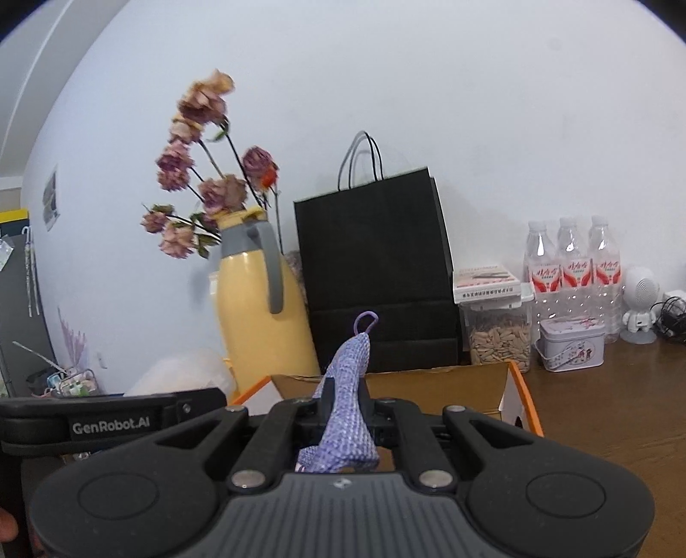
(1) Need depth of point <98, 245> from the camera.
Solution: I'd estimate 103.8 cm.
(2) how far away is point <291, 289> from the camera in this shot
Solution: Estimated at 46.6 cm.
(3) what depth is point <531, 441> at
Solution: Depth: 6.5 cm.
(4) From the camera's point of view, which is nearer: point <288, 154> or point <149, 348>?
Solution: Point <288, 154>, by the look of it.
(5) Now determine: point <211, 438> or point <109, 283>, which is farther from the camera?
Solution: point <109, 283>
